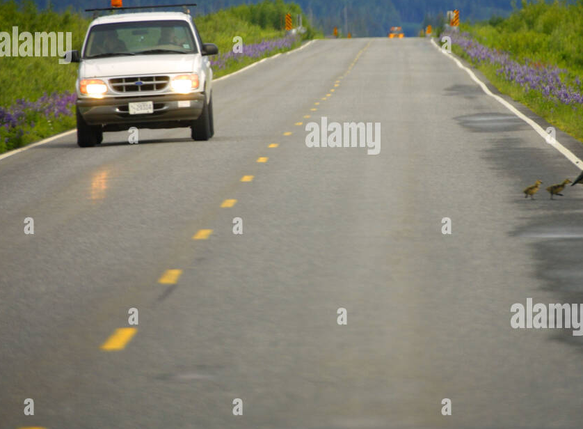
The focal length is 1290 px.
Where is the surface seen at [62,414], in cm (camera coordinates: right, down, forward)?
(-112, 98, 639)

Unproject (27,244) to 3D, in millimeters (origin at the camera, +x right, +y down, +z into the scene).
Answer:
(-2372, 264, 11699)

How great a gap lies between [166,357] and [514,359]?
199 centimetres

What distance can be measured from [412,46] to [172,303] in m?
57.6

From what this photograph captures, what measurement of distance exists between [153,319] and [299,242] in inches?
121

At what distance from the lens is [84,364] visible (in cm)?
737

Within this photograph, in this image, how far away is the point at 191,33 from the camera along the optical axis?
21661 millimetres

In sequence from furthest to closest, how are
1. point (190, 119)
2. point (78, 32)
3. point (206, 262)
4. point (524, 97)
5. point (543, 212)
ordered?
point (78, 32) > point (524, 97) > point (190, 119) > point (543, 212) > point (206, 262)

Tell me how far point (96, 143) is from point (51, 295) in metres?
12.2

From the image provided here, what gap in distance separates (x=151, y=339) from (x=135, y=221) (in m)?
4.92

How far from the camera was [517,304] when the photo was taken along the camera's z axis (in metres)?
8.65

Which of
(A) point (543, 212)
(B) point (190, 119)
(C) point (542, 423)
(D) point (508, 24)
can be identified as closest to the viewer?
(C) point (542, 423)

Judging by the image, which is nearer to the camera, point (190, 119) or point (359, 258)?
point (359, 258)

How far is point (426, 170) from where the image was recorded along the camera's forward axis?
1657 cm

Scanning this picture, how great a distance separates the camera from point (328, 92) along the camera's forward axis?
33771mm

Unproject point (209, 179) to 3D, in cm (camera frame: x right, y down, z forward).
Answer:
(-102, -44, 1605)

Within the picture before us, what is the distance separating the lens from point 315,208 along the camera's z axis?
44.0 ft

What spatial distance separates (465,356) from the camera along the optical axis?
24.1ft

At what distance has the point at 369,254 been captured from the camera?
10.7m

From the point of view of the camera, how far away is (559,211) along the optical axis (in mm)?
13134

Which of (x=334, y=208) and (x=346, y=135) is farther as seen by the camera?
(x=346, y=135)

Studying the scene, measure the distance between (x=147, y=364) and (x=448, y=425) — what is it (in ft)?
6.49

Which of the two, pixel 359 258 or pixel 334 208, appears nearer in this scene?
pixel 359 258
